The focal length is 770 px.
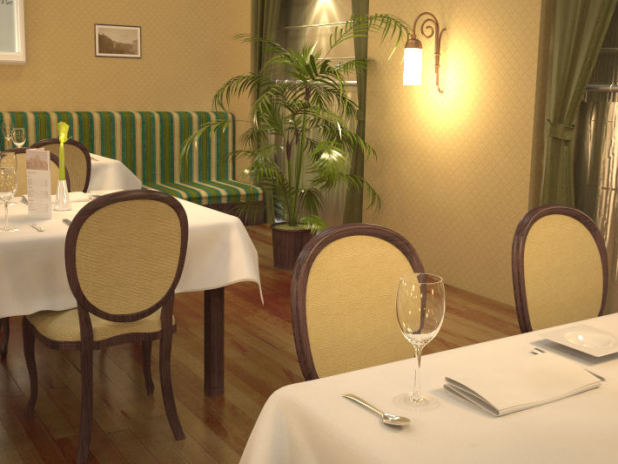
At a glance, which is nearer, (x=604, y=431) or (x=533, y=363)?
(x=604, y=431)

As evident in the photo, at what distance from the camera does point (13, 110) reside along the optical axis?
6706 millimetres

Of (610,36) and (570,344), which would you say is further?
(610,36)

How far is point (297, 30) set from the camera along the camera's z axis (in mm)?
6990

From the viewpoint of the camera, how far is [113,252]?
2642 mm

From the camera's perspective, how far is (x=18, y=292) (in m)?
2.73

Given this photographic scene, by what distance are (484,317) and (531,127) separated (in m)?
1.14

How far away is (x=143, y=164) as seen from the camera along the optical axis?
7223 millimetres

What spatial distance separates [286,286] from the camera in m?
5.08

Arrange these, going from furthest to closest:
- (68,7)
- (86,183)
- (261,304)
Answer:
(68,7), (86,183), (261,304)

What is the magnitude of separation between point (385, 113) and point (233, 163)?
2.48m

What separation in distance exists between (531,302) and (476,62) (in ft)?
9.21

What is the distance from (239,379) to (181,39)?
4.75m

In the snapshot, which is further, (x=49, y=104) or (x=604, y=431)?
(x=49, y=104)

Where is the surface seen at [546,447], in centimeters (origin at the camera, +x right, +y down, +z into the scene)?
(37, 34, 123)

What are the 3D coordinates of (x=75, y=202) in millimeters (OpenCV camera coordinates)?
(-1072, -137, 3552)

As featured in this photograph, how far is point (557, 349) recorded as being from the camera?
1683mm

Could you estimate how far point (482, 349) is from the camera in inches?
65.7

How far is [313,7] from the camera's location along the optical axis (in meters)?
6.73

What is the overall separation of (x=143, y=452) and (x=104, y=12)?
17.0ft

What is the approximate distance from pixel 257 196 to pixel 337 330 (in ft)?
17.4

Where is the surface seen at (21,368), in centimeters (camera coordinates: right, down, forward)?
(-132, 62, 357)

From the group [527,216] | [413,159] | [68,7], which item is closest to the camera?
[527,216]
